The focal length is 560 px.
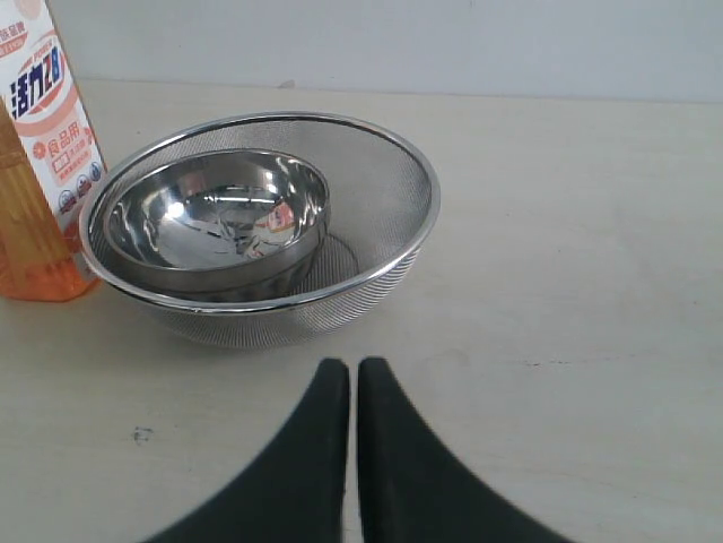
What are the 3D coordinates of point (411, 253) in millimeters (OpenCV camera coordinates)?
(29, 4, 306)

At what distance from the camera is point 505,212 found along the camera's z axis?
0.463 meters

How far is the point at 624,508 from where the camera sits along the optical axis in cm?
26.5

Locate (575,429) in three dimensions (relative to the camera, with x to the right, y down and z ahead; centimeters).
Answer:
(11.6, 9.7, 30.0)

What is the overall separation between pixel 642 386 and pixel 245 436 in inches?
8.86

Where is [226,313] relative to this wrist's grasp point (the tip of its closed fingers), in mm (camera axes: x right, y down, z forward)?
(-65, 1, 155)

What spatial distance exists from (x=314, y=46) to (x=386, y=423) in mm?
620

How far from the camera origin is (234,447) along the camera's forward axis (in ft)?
0.974

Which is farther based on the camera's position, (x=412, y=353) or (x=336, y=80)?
(x=336, y=80)

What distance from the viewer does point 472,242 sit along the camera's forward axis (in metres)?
0.432

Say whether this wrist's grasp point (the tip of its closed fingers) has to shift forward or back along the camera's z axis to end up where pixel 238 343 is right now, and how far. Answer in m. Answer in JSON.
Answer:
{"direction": "forward", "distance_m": 0.189}

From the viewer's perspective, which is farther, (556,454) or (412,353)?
(412,353)

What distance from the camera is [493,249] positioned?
16.68 inches

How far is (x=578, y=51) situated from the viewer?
61.3 centimetres

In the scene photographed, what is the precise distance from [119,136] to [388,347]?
401 millimetres

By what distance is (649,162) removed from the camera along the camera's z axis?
52.2 cm

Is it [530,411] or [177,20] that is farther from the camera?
[177,20]

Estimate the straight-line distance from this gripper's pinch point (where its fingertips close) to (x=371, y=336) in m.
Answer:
0.238

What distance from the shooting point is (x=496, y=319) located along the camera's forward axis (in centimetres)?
36.6

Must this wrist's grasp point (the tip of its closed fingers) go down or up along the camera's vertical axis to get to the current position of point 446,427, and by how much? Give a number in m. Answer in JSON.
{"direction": "down", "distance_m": 0.066}

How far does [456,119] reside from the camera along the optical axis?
606 millimetres

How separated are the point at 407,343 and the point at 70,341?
217 millimetres

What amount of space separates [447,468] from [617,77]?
65.1 centimetres

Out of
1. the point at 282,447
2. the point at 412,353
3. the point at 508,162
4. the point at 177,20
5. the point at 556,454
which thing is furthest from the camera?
the point at 177,20

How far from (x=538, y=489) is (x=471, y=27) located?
493mm

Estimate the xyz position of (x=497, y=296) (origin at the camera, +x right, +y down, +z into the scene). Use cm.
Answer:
(9.5, 3.4, 38.2)

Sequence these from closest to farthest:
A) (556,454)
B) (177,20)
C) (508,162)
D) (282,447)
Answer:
(282,447) → (556,454) → (508,162) → (177,20)
